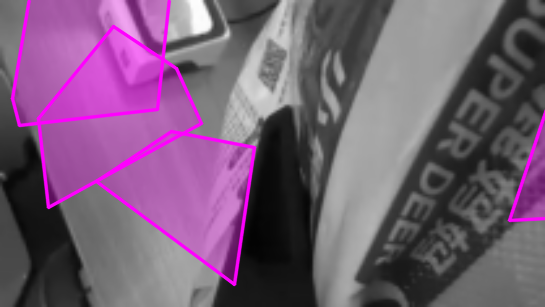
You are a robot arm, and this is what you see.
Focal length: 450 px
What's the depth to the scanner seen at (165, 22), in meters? The z-distance from the camera to the scanner seen at (165, 22) is 0.453m.
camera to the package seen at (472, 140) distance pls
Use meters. The picture puts the package seen at (472, 140) at a depth of 0.052m.
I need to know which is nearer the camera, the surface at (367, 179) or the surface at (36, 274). Depth-wise, of the surface at (367, 179) and the surface at (36, 274), the nearer is the surface at (367, 179).
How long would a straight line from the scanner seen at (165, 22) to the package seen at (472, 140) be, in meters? The package seen at (472, 140) lies at a distance from the scanner seen at (165, 22) of about 0.442m.
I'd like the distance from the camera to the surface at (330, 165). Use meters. The surface at (330, 165) is at a depth of 0.072m.
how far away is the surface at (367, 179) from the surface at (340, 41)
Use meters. A string stretched from the surface at (340, 41) to the surface at (367, 179) would measure 0.023m.
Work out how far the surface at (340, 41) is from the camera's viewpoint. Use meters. The surface at (340, 41) appears at a camera distance of 0.070m.
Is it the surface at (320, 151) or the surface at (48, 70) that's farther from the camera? Between the surface at (320, 151) and the surface at (48, 70), the object deeper in the scene is the surface at (48, 70).
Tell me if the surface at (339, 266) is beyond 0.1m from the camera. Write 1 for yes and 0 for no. 0
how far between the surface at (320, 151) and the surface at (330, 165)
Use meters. A string stretched from the surface at (320, 151) to the surface at (330, 165) would measure 0.004m.
